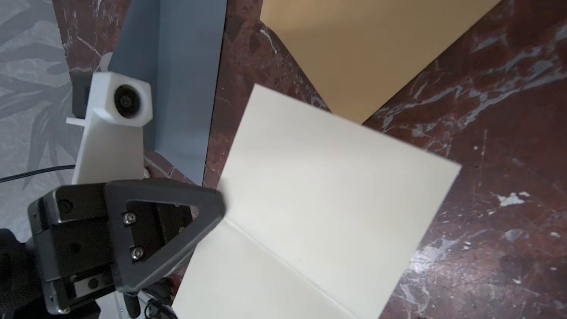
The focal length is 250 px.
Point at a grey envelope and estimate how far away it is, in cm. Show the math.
Position in the image: (167, 51)
Edges: (109, 65), (216, 80)
Apparent size = √((216 − 109)² + (80 − 65)²) = 108 px
Physical size ≈ 12.9 cm
Distance = focal length × physical size / apparent size = 250 × 12.9 / 108 = 29.9 cm
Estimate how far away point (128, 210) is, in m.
0.160
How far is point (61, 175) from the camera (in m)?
0.570
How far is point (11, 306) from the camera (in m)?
0.171
